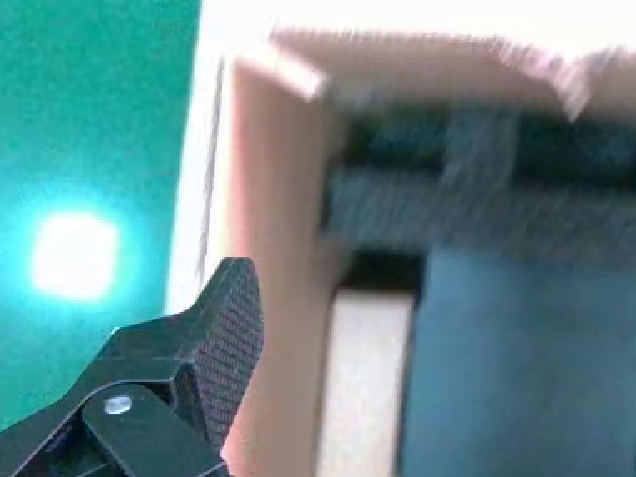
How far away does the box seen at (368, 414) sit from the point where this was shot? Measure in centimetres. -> It's about 47.0 centimetres away.
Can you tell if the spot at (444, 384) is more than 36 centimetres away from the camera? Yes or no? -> Yes.
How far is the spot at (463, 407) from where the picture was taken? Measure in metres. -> 0.462 metres, roughly.
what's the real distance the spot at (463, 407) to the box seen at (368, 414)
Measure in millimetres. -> approx 62 millimetres
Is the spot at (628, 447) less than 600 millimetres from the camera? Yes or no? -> Yes.
